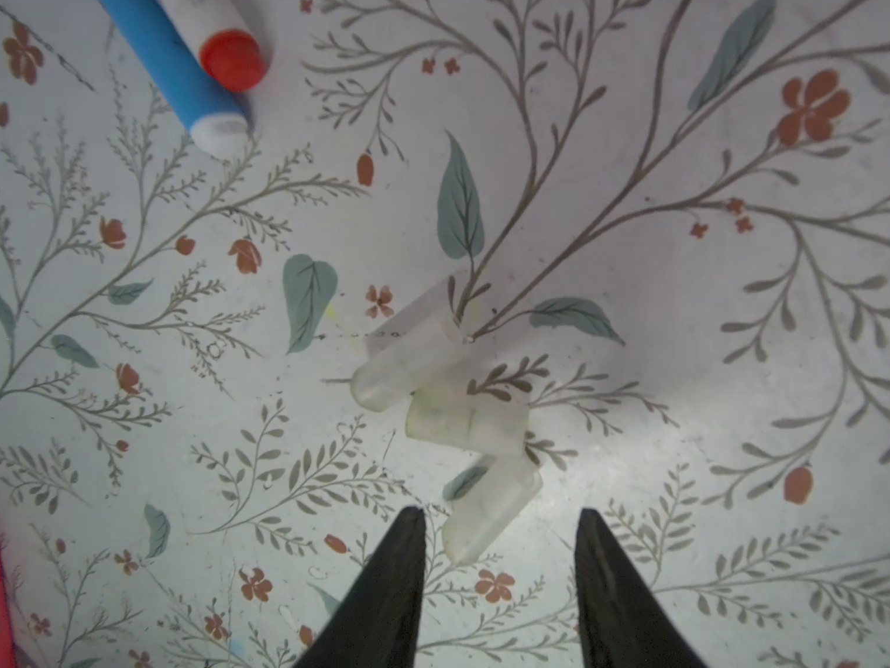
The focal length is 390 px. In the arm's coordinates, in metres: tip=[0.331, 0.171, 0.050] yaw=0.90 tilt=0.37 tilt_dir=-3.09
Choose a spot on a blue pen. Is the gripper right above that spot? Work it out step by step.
Blue pen: pixel (209, 113)
Where the gripper would land: (521, 453)
Offset right in the picture ≈ -0.088 m
Offset up in the picture ≈ 0.097 m
Picture right, in the arm's axes = (cos(yaw), sin(yaw)) = (cos(0.90), sin(0.90)) = (0.622, 0.783)
Picture up, in the arm's axes = (-sin(yaw), cos(yaw)) = (-0.783, 0.622)
Move = offset right · picture right + offset up · picture up = -0.088 · (0.622, 0.783) + 0.097 · (-0.783, 0.622) = (-0.131, -0.009) m
New position = tip + move = (0.331, 0.171) + (-0.131, -0.009) = (0.200, 0.162) m
Length of the move = √((-0.131)² + (-0.009)²) = 0.131 m
Lined up (within 0.02 m)? 0.131 ≥ 0.02, so no
